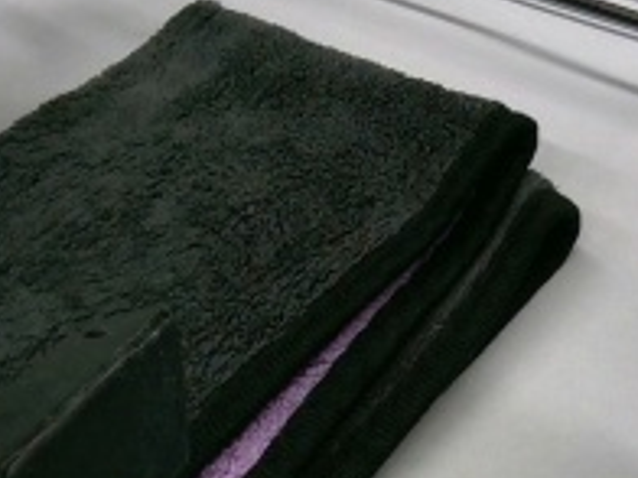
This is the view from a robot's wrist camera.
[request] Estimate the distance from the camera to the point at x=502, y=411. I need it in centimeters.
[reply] Roughly 14.5 cm
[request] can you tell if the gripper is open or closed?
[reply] not clear from this view
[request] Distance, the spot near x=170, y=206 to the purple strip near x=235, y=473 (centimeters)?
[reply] Roughly 7.4 cm
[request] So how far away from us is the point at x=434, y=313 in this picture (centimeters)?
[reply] Roughly 15.2 cm
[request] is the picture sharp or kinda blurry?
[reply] a bit blurry and low-res
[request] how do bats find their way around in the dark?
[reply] most bats use echolocation, making sounds and listening for the echoes.
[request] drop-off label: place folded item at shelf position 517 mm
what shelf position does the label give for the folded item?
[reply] the label says 517 mm.
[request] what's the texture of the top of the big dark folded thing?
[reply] fuzzy and fleecy
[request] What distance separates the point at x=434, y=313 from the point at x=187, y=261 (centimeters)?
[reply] Roughly 5.9 cm
